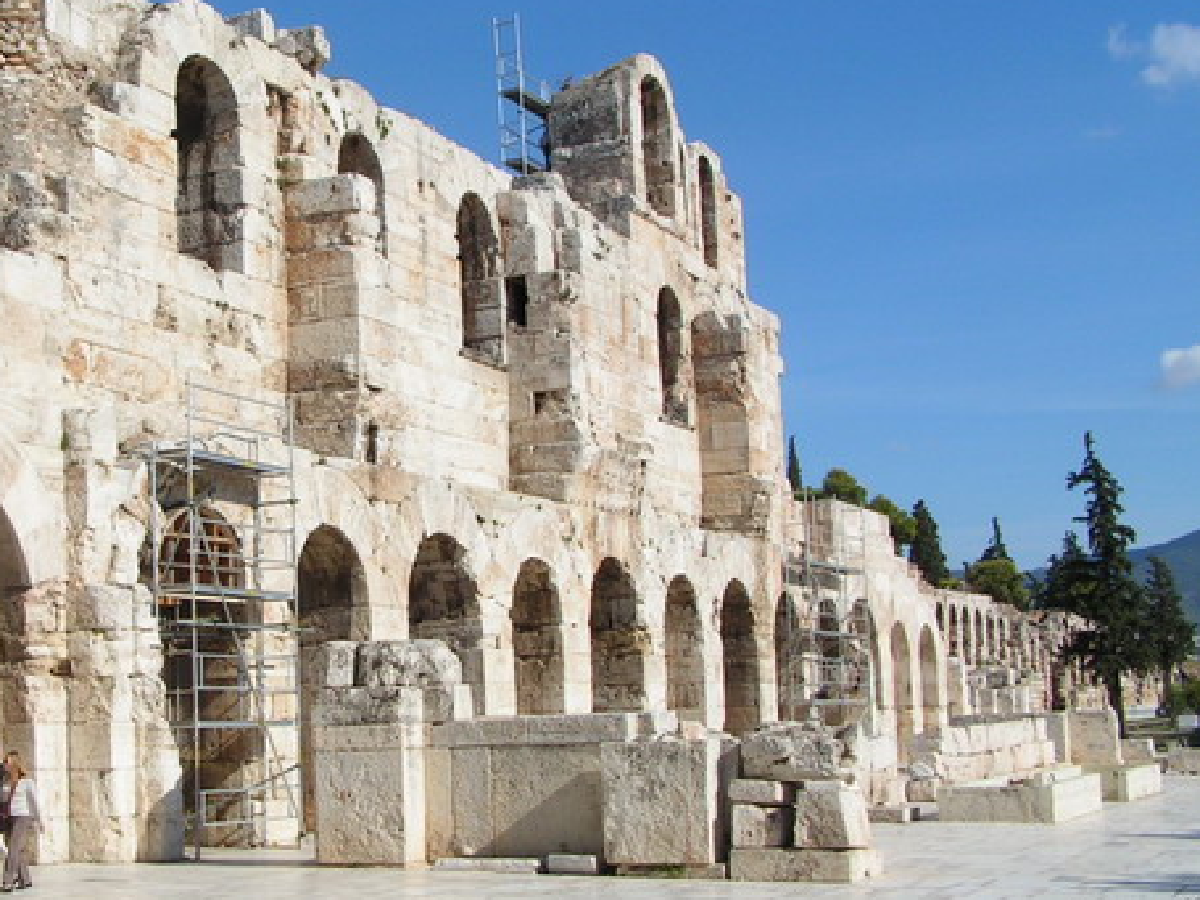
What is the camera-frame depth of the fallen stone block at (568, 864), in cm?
1318.0
